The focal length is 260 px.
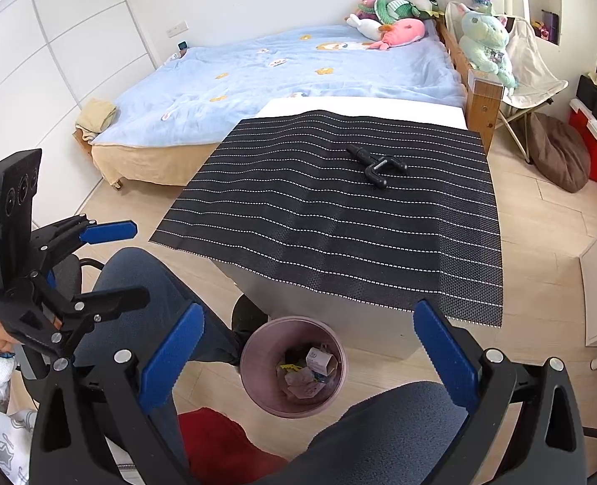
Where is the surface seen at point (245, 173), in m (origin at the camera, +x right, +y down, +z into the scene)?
(-0.076, -0.097, 0.351)

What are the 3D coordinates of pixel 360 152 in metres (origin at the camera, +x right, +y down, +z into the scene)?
(0.078, -0.112, 0.303)

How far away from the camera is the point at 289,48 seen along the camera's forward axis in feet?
3.40

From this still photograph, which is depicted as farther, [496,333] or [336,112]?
[496,333]

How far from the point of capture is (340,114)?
1.295 ft

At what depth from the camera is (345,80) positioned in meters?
0.61

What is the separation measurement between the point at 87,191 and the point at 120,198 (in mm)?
586

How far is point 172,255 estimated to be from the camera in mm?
984

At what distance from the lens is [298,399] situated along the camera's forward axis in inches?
21.42

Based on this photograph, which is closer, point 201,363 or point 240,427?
point 240,427

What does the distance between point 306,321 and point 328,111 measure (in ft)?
1.30

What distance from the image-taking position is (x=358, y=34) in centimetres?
98.7

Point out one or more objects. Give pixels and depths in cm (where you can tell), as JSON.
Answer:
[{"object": "light wood floor", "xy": [558, 227]}, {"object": "small carton", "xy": [313, 368], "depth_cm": 58.2}, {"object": "white block-shaped table", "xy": [376, 325], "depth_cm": 40.6}]

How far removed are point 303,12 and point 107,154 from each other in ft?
4.66

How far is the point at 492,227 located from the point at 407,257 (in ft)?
0.36

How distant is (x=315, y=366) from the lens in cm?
57.7

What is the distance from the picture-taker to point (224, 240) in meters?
0.28

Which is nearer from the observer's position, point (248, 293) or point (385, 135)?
point (385, 135)
